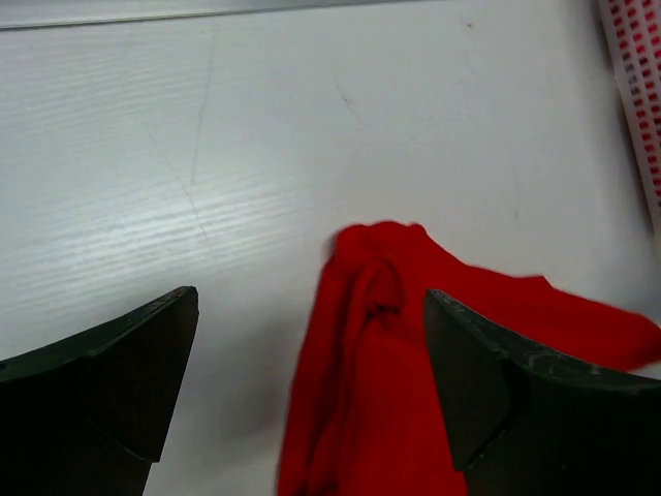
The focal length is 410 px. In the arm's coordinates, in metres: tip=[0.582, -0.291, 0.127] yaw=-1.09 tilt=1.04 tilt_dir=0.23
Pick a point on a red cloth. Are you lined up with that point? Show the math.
Red cloth: at (366, 433)
Spot straight below the gripper: (248, 295)
Offset right in the picture ≈ 0.063 m
Offset up in the picture ≈ -0.079 m
Picture right, in the arm's axes = (cos(yaw), sin(yaw)) = (cos(-1.09), sin(-1.09)) = (0.462, -0.887)
Picture up, in the arm's axes = (-sin(yaw), cos(yaw)) = (0.887, 0.462)
Move = offset right * picture right + offset up * picture up = 0.063 * (0.462, -0.887) + (-0.079) * (0.887, 0.462) = (-0.041, -0.092) m
New position = tip + move = (0.582, -0.291) + (-0.041, -0.092) = (0.541, -0.383) m
Length of the move = sqrt((-0.041)^2 + (-0.092)^2) = 0.101 m
Lined up (within 0.02 m)? 0.101 >= 0.02, so no
